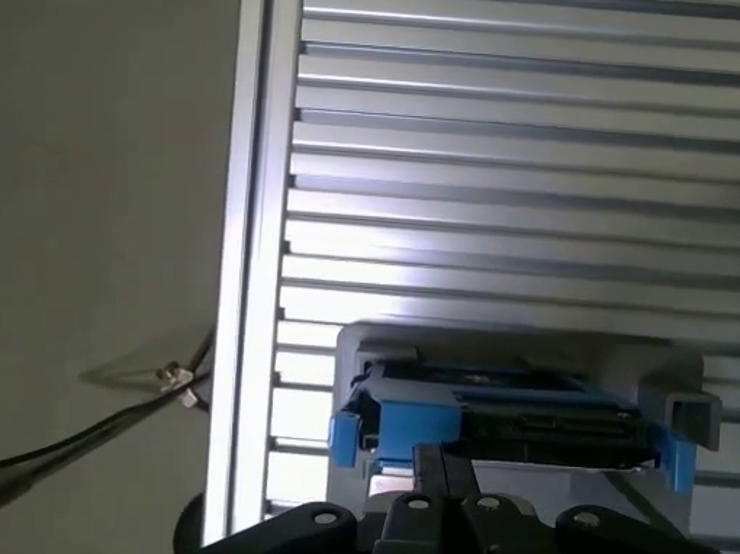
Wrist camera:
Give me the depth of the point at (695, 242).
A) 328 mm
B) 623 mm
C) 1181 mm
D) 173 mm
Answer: A
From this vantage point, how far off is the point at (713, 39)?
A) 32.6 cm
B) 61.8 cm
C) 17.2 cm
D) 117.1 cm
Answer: A
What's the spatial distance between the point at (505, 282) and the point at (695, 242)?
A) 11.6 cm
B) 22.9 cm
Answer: A
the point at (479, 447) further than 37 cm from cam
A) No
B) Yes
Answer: A
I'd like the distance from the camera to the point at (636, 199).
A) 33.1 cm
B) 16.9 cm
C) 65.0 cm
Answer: A
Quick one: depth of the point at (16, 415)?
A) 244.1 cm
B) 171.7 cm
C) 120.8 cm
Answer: C
